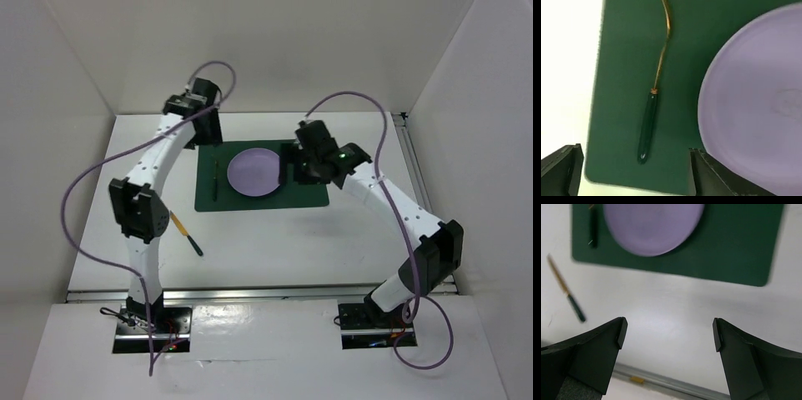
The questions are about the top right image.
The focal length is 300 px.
<question>Are the gripper fingertips closer than 40 centimetres to the fork located at (656, 88)? (yes/no)</question>
<answer>Yes.</answer>
